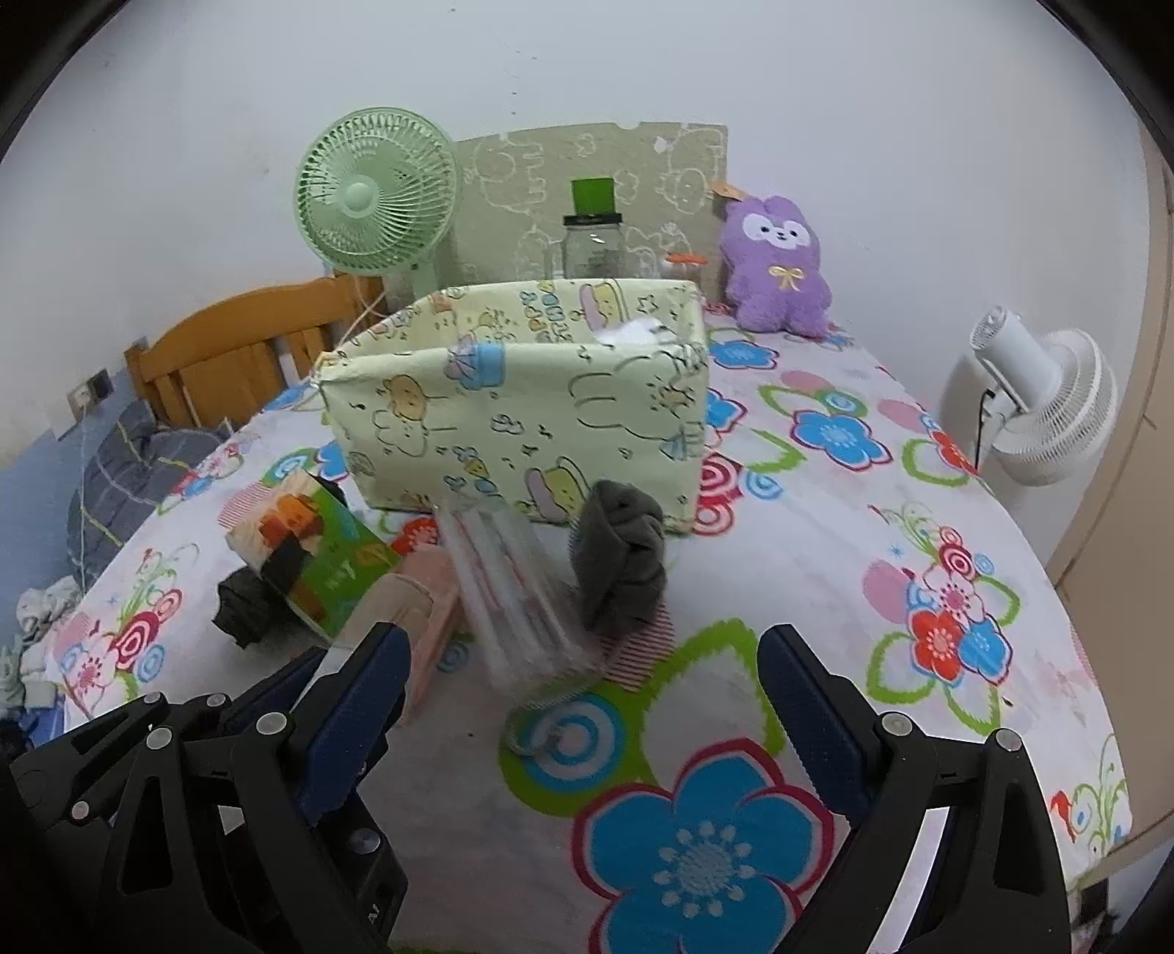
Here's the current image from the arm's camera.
The pale green cartoon-print fabric box at (483,389) is how far from the dark grey sock at (617,541)?
1) 6 cm
2) 9 cm

2) 9 cm

longest dimension the dark grey sock
1) 3 cm
2) 6 cm

2) 6 cm

What distance is the flowered bedsheet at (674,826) from the camera at?
1) 12 cm
2) 2 cm
3) 6 cm
4) 3 cm

1) 12 cm

